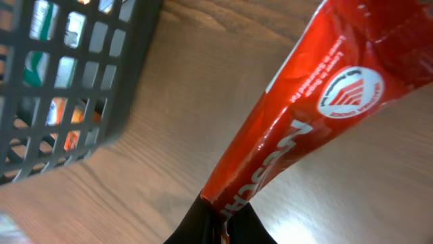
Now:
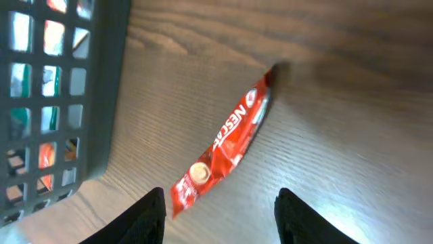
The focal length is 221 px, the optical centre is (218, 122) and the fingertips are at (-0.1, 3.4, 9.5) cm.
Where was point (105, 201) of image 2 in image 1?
[115, 169]
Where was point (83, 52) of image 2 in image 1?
[126, 16]
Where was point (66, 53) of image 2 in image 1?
[114, 13]
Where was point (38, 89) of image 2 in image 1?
[87, 43]
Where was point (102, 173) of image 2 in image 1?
[115, 141]
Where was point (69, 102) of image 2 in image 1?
[108, 62]
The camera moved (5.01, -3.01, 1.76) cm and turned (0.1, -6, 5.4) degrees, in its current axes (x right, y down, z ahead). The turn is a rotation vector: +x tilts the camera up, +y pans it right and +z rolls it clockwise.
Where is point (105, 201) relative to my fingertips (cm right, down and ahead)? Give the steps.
In image 1: (115, 169)
Lens distortion: small
Corrected for the turn = (115, 169) rotated by (-0.1, 6, -5.4) degrees = (146, 176)
Disparity in x = 146 - 105 = 41 px
Pixels from centre = 146 - 218 = -72 px
Depth = (focal length * move right - pixels from centre * move ahead) / disparity = (221 * 5.01 - (-72) * 1.76) / 41 = (1107.21 - (-126.72)) / 41 = 1233.93 / 41 = 30.1 cm
Right of the camera: about -15.5 cm
Down from the camera: about 11.0 cm
Offset = (right, down, depth) - fingertips = (-15.5, 11.0, 30.1) - (-0.1, 3.4, 9.5) = (-15.4, 7.6, 20.6) cm
Would closing now pinch that exact spot? no
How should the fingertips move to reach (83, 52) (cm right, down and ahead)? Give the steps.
In image 1: (126, 16)
Lens distortion: small
Corrected for the turn = (126, 16) rotated by (-0.1, 6, -5.4) degrees = (143, 28)
Disparity in x = 143 - 83 = 60 px
Pixels from centre = 143 - 218 = -75 px
Depth = (focal length * move right - pixels from centre * move ahead) / disparity = (221 * 5.01 - (-75) * 1.76) / 60 = (1107.21 - (-132)) / 60 = 1239.21 / 60 = 20.7 cm
Right of the camera: about -12.8 cm
Down from the camera: about -6.6 cm
Offset = (right, down, depth) - fingertips = (-12.8, -6.6, 20.7) - (-0.1, 3.4, 9.5) = (-12.7, -10.0, 11.2) cm
Would closing now pinch that exact spot? no
